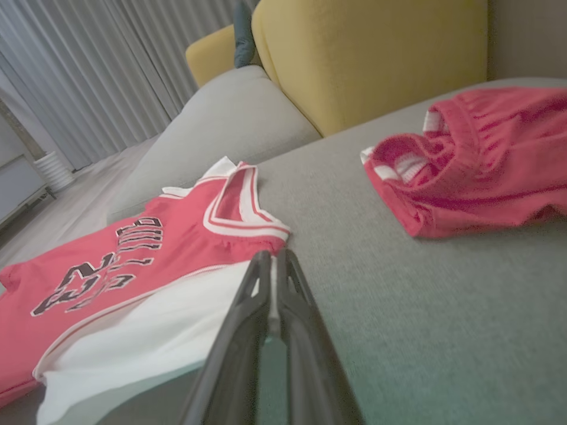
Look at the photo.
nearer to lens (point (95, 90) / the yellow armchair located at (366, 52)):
The yellow armchair located at (366, 52)
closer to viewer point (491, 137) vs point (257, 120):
Point (491, 137)
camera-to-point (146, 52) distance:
331.0 cm
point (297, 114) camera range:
76.7 cm
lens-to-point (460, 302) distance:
16.7 cm
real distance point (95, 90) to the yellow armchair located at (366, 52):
390.3 cm
